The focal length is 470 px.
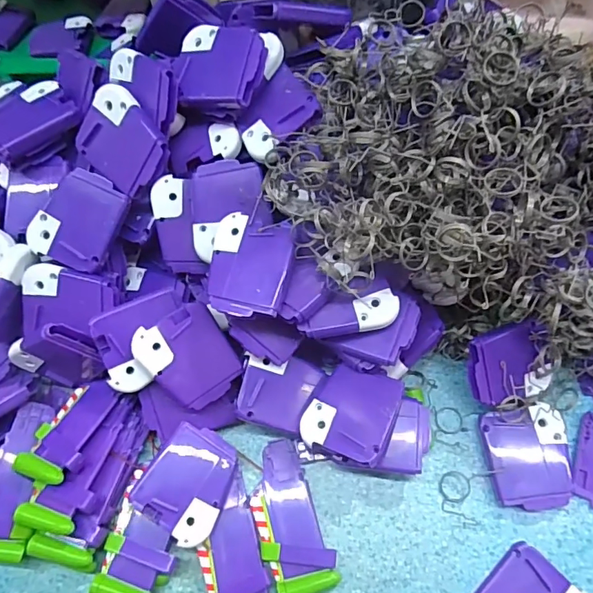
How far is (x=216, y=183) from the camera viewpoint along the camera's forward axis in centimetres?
30.0

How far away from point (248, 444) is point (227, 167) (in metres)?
0.18

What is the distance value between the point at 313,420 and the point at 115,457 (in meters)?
0.13

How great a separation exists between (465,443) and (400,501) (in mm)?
59

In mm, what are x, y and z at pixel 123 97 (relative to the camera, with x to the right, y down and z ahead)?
(-108, -124, 293)

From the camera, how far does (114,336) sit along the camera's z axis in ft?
0.95

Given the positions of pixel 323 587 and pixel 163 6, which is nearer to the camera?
pixel 323 587

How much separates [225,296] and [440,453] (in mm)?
177

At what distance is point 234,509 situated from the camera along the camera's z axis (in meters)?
0.30

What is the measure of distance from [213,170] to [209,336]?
10.6 centimetres

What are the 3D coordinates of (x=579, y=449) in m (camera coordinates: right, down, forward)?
(0.184, 0.100, 0.306)

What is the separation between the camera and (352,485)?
1.009 feet

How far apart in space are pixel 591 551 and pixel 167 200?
1.119ft

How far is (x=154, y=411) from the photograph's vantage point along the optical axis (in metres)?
0.31

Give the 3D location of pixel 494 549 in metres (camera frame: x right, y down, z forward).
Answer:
(0.121, 0.155, 0.289)

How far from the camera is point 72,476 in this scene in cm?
28.1

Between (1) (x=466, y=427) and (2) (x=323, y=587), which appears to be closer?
(2) (x=323, y=587)

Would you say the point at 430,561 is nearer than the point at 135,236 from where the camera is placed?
Yes

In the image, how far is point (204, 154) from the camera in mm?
312

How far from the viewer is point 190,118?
1.055ft

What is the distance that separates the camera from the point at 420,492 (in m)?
0.30
